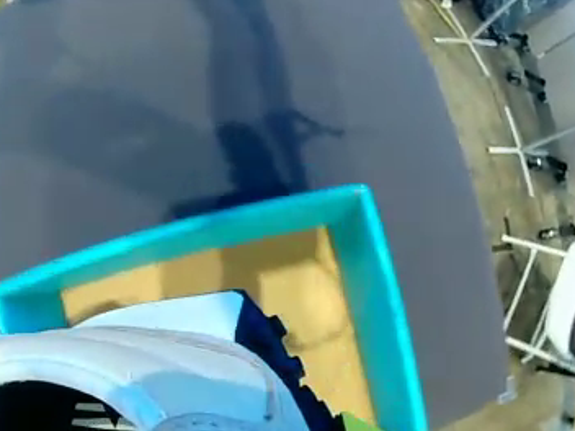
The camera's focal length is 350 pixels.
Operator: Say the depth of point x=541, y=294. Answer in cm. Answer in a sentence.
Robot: The range from the camera to point x=541, y=294 is 129.7 cm.
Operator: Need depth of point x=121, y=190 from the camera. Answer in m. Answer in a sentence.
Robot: The depth of point x=121, y=190 is 0.409 m.
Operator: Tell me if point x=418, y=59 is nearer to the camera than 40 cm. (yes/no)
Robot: No.
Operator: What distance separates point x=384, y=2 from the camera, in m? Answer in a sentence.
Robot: The camera sees point x=384, y=2 at a depth of 0.517 m.
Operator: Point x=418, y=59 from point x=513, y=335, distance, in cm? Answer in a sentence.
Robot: A string stretched from point x=418, y=59 to point x=513, y=335 would measure 134.1 cm.
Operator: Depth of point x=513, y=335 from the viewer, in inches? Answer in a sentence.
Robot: Point x=513, y=335 is at a depth of 48.9 in.
